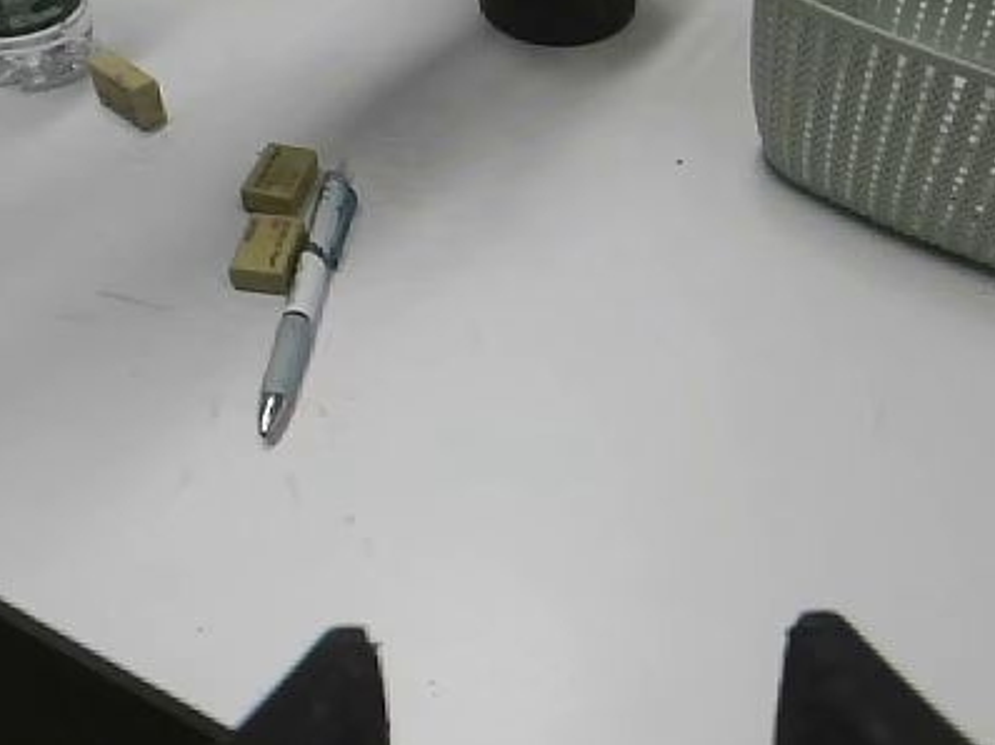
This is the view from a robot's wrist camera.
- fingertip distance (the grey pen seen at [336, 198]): 411 millimeters
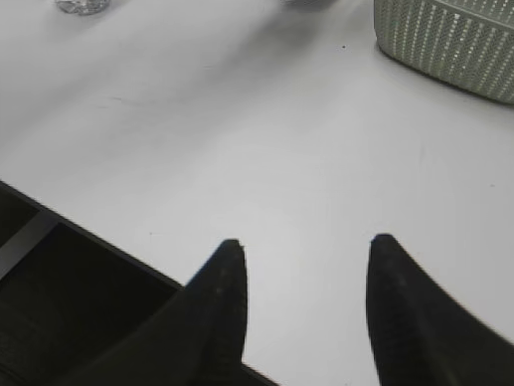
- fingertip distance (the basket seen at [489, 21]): 365 millimeters
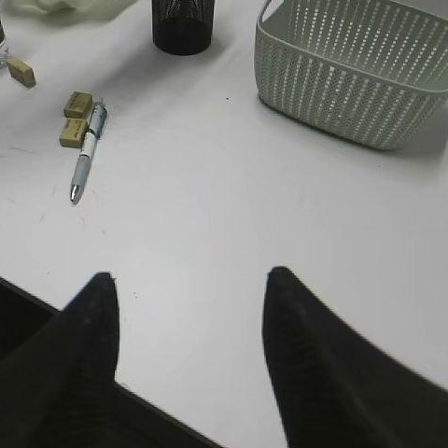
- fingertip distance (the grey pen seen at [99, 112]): 412 millimeters
